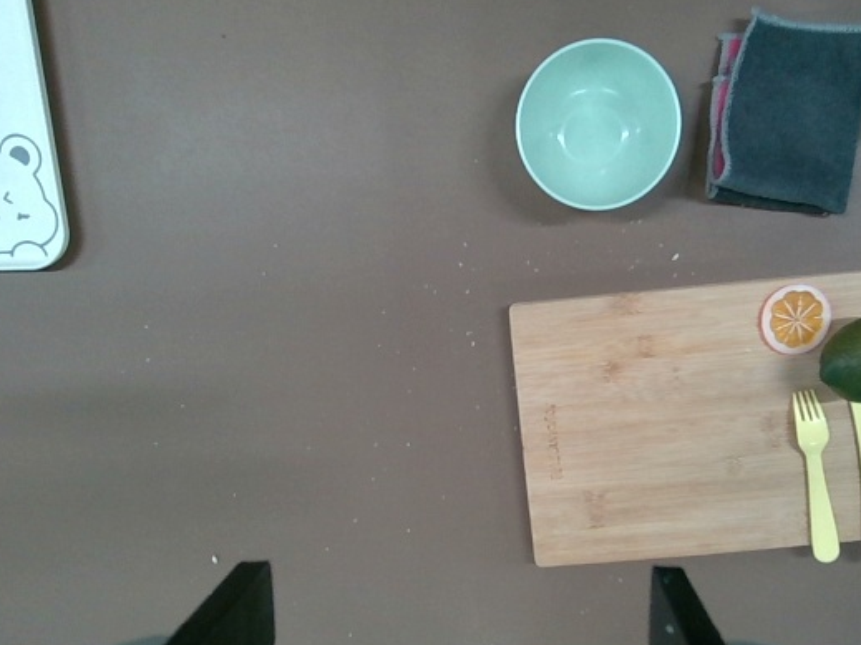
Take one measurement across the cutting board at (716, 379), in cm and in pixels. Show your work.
Actual span ≈ 23.8 cm
Edge pixels: (709, 285), (731, 551)
Apparent span = √((731 − 709)² + (551 − 285)²) = 267 px
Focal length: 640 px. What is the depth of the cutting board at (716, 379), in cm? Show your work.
Depth = focal length × actual span ÷ apparent span = 640 × 23.8 ÷ 267 = 57.0 cm
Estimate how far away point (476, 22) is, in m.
0.506
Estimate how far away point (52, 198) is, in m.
0.538
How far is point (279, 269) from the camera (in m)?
0.548
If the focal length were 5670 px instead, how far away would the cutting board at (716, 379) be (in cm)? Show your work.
Depth = focal length × actual span ÷ apparent span = 5670 × 23.8 ÷ 267 = 505.4 cm
